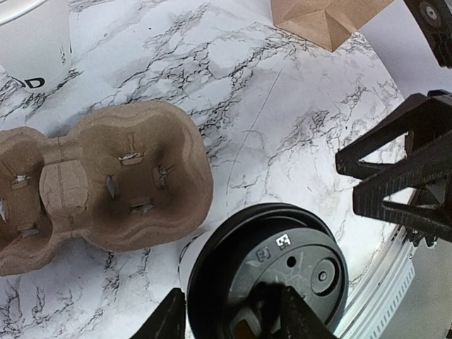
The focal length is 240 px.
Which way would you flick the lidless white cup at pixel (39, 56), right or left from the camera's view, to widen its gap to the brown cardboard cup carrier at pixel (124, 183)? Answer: left
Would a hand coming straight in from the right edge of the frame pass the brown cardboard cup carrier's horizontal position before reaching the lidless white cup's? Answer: yes
